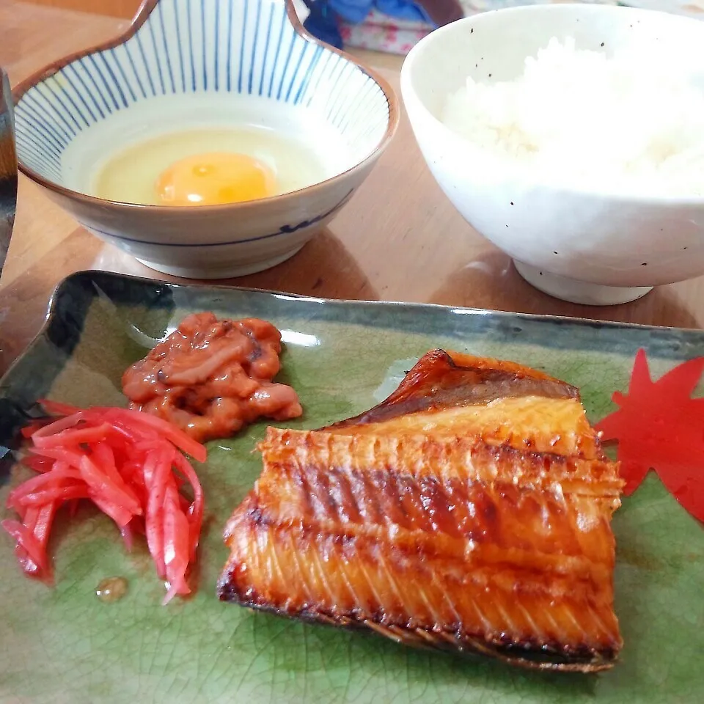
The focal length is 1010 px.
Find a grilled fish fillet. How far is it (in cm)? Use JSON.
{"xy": [441, 520], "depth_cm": 24.1}
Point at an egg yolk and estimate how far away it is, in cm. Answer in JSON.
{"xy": [215, 180], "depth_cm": 34.6}
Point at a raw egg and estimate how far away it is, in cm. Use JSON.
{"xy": [213, 167], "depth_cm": 35.2}
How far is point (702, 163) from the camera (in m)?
0.297
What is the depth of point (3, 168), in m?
0.268
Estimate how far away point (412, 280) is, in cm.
33.0
